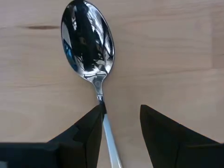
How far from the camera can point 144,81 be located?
0.120 metres

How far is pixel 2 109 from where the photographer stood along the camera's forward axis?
0.120 m

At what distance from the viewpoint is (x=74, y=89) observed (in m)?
0.119

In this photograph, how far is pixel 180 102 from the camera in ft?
0.401

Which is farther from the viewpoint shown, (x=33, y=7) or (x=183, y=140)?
(x=33, y=7)

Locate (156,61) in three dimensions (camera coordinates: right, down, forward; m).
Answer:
(0.034, -0.017, 0.118)

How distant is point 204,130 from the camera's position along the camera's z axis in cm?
12.6

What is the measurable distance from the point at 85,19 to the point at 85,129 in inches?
2.90

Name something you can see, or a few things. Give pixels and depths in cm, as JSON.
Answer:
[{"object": "spoon", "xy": [87, 45], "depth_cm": 10.6}]

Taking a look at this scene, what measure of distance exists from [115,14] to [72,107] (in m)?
0.079

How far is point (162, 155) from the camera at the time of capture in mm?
71

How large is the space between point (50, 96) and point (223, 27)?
142 mm

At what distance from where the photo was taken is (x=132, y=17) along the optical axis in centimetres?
11.3

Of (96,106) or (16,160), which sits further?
(96,106)

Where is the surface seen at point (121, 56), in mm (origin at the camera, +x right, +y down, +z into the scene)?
(7, -21, 117)

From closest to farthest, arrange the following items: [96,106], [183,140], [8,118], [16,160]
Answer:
[16,160]
[183,140]
[96,106]
[8,118]

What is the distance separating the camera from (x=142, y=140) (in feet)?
0.414

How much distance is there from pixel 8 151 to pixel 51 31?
9.9 cm
